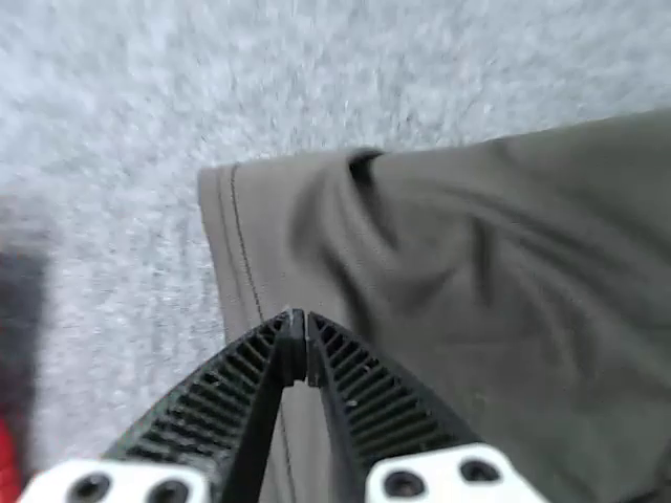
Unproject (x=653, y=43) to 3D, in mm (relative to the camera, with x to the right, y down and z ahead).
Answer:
(136, -83, 195)

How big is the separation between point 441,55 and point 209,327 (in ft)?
0.509

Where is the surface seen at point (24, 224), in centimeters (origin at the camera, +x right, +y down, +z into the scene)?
(-14.1, -1.0, 22.7)

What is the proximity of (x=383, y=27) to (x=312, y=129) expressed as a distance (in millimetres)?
57

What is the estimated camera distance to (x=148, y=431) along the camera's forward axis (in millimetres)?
85

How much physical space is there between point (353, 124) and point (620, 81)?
0.109 meters

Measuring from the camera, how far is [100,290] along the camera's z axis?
216mm

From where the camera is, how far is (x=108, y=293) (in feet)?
0.703

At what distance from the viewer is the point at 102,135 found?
9.18 inches

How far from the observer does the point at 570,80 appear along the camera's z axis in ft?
0.650

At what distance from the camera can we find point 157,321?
20.7cm

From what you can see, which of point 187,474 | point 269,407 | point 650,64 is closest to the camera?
point 187,474

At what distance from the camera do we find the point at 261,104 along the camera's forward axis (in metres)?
0.222

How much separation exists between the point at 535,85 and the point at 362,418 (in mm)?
170

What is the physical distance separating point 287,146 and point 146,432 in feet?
0.501

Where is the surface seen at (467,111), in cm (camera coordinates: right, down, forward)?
(6.2, -5.7, 20.3)

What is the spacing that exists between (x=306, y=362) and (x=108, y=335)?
12.6 centimetres

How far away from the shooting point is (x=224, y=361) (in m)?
0.105

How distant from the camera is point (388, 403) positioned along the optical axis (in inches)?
3.64

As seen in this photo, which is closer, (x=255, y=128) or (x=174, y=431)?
(x=174, y=431)

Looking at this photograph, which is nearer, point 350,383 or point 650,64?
point 350,383

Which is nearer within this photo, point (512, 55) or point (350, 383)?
point (350, 383)

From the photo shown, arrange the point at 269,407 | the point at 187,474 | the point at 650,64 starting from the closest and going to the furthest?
the point at 187,474 < the point at 269,407 < the point at 650,64
